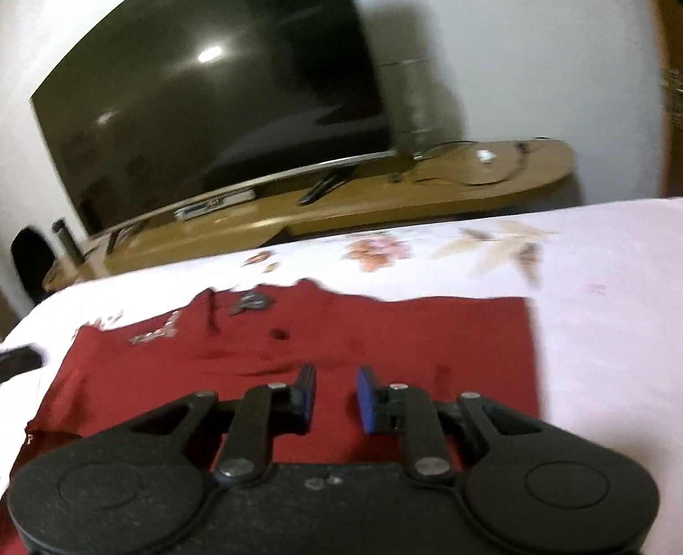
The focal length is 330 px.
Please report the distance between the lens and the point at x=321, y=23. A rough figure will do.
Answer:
The camera is 56 centimetres from the point at x=321, y=23.
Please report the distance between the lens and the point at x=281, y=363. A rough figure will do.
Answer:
The camera is 22 centimetres from the point at x=281, y=363.
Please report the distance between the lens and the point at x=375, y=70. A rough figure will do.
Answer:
The camera is 61 centimetres from the point at x=375, y=70.
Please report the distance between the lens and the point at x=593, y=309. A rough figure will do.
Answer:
The camera is 19 centimetres from the point at x=593, y=309.
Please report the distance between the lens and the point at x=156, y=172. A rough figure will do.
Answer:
The camera is 85 centimetres from the point at x=156, y=172.
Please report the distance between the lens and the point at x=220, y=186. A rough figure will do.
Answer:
The camera is 85 centimetres from the point at x=220, y=186.
